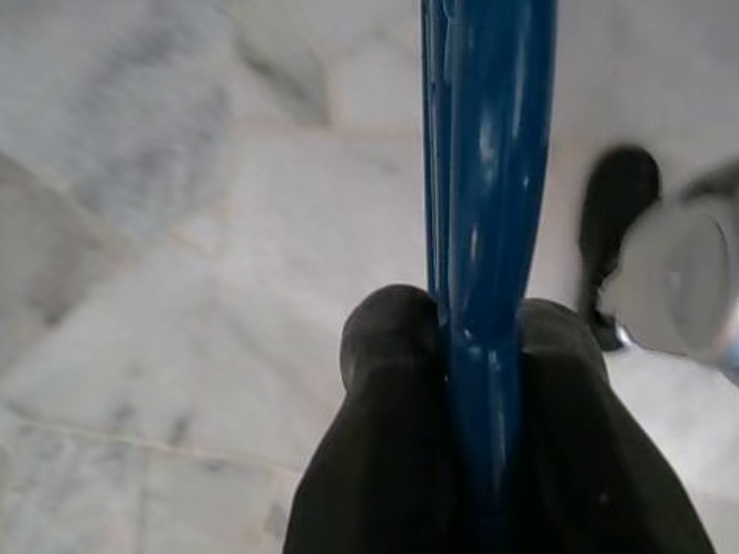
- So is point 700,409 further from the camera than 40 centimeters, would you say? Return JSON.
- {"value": true}
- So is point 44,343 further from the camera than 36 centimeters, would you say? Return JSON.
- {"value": true}
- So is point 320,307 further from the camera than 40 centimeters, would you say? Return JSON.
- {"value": true}
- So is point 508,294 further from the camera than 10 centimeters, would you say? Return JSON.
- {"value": false}
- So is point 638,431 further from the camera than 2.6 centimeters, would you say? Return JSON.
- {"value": true}
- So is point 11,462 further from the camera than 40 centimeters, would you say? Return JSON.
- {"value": true}
